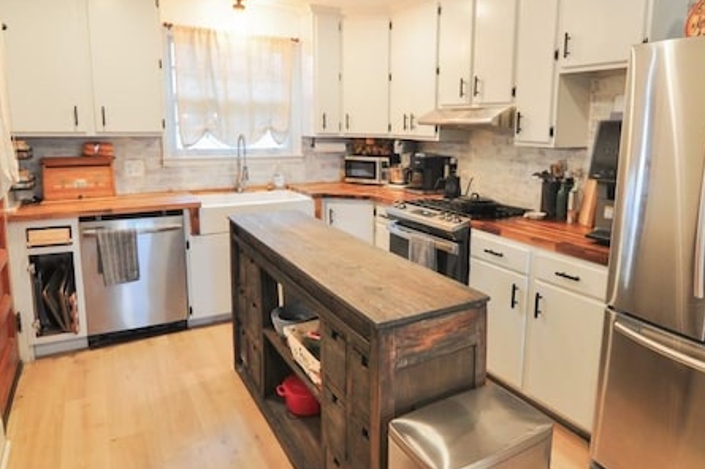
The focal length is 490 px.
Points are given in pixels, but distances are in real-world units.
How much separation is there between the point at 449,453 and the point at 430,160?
297cm

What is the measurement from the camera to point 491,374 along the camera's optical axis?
2.91 metres

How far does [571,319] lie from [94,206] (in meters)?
3.02

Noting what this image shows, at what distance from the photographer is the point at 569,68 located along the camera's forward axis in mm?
2526

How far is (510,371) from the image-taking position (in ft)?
8.96

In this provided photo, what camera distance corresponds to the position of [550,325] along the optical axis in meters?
2.43

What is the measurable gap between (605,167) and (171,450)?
253cm

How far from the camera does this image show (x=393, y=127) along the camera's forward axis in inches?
163

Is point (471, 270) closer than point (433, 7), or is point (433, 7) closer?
point (471, 270)

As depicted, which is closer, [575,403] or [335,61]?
[575,403]

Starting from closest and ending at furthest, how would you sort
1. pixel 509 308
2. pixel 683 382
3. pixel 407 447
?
pixel 407 447, pixel 683 382, pixel 509 308

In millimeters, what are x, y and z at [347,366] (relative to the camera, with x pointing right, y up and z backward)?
(-7, -437, -1672)

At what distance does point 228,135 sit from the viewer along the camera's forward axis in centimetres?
429

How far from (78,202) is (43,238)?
0.42 m

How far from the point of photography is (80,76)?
3454mm

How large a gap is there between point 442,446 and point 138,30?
3.46 metres

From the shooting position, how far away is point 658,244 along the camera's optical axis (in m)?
1.74

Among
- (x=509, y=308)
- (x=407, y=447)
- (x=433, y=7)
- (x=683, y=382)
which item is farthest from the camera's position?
(x=433, y=7)

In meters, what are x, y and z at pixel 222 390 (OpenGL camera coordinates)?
(-0.73, -0.89, -2.98)

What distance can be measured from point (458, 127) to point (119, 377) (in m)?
2.71

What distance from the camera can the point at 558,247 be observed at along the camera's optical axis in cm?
231

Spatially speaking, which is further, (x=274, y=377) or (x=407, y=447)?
(x=274, y=377)

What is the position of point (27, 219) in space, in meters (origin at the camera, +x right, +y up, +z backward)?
(-1.94, 0.10, -3.20)
